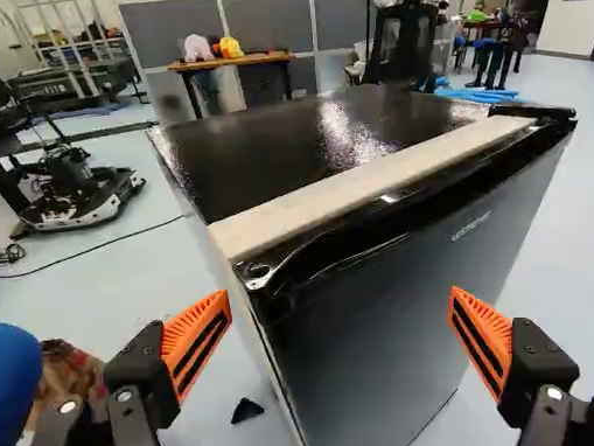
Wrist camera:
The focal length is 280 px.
Query: what depth is the point at 363,18 at
Reply in plain English.
Result: Relative to the camera, the point at 363,18 sits at a depth of 2.92 meters.
Query: Is the point at 155,28 farther from the camera than the point at 318,374, or is it the other way around? Reply in plain English.
Result: Of the point at 155,28 and the point at 318,374, the one farther from the camera is the point at 155,28.
Query: I need to know if the point at 54,75 is closer than 2.8 meters to the camera.
Result: no
Query: Which one is closer to the lens, the point at 424,248 or the point at 21,271, in this image? Reply in plain English.
Result: Of the two, the point at 424,248 and the point at 21,271, the one nearest the camera is the point at 424,248.
Query: From where this photo was taken, how far away is the point at 208,174? Reply in plain English.
Result: Relative to the camera, the point at 208,174 sits at a depth of 0.30 meters.
